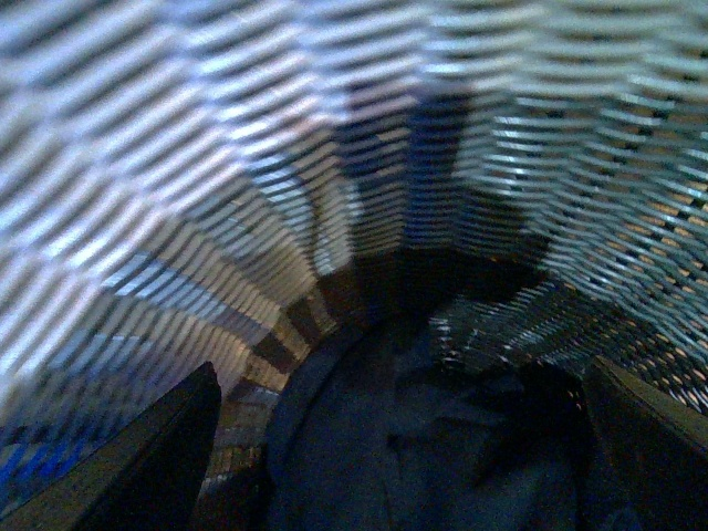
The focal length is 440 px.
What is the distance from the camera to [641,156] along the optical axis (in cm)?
18.0

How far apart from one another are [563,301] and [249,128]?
0.26 meters

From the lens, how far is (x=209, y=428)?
97 millimetres

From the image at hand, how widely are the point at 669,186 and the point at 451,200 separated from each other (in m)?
0.10

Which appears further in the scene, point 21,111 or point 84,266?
point 84,266

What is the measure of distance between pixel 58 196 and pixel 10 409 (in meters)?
0.07

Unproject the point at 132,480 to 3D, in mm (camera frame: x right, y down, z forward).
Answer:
(-36, 34, 70)

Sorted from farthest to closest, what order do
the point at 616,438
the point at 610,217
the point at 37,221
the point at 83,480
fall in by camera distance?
the point at 610,217, the point at 37,221, the point at 616,438, the point at 83,480

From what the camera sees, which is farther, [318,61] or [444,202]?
[444,202]

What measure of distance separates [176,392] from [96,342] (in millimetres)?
90

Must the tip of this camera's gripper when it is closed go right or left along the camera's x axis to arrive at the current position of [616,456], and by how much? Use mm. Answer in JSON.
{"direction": "right", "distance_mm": 47}

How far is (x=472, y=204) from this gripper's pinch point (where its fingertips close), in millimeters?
164

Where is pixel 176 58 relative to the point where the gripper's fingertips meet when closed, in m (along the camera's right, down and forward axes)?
(-0.052, -0.075, 0.007)

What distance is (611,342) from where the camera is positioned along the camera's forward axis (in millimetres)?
313

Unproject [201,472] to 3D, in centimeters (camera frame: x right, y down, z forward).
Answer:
(-3.3, 4.3, 9.3)

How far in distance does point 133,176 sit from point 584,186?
0.656 feet

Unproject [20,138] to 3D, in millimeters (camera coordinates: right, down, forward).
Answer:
(-80, -32, 105)

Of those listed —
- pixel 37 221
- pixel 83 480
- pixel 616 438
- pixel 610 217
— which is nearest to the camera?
pixel 83 480

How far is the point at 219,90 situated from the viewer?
122 millimetres

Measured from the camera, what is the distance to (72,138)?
113 millimetres

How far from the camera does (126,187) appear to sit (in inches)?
5.17

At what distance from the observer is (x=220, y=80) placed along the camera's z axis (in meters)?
0.12

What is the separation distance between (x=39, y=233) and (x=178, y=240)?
4.7 centimetres

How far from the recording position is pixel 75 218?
0.13 m

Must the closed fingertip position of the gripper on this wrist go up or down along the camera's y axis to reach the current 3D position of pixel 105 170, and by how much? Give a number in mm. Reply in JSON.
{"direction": "up", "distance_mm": 51}

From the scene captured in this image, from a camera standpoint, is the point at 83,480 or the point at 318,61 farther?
the point at 318,61

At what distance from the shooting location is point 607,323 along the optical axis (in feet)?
0.99
